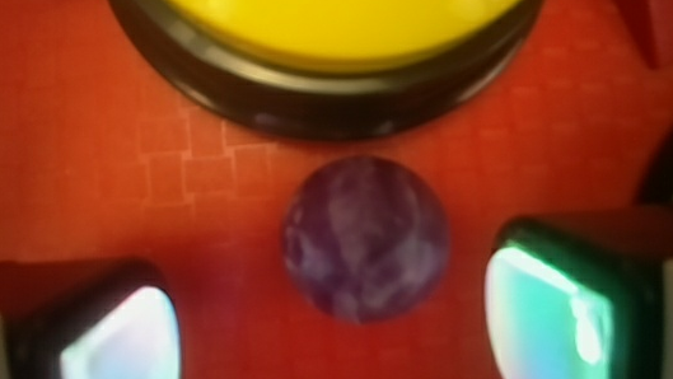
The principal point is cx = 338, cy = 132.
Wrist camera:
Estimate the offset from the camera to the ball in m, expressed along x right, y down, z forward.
(0.004, 0.014, 0.058)

